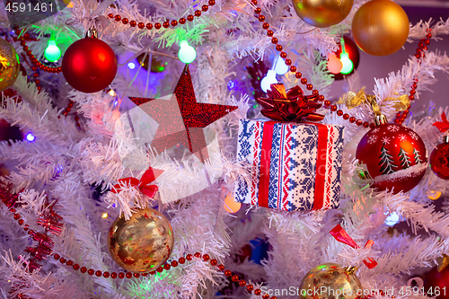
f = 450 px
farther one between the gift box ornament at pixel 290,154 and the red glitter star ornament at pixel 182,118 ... the red glitter star ornament
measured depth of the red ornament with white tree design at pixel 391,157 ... 0.470 meters
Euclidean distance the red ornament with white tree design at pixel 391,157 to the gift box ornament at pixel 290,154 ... 0.133 meters
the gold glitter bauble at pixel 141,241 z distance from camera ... 0.422 meters
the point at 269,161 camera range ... 0.418 meters
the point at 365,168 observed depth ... 0.480 meters
